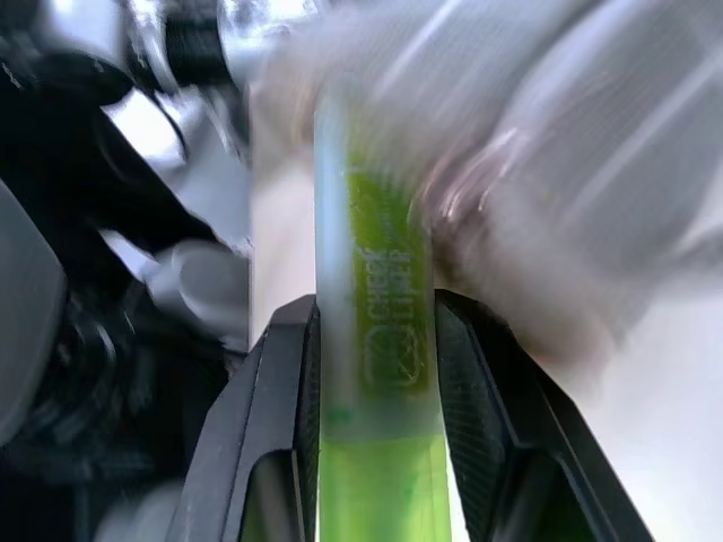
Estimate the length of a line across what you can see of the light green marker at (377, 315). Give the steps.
Real span ≈ 2.3 cm
Edges: (321, 317), (433, 315)
Span in the image = sqrt((433 - 321)^2 + (317 - 315)^2) = 112 px
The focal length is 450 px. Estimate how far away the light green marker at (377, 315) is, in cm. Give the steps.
Distance = focal length * real span / span in the image = 450 * 2.3 / 112 = 9.2 cm
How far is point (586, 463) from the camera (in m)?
0.056
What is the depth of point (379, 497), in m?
0.087
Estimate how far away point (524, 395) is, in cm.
6.3
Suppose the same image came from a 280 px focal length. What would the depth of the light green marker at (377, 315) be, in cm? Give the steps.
Distance = focal length * real span / span in the image = 280 * 2.3 / 112 = 5.8 cm
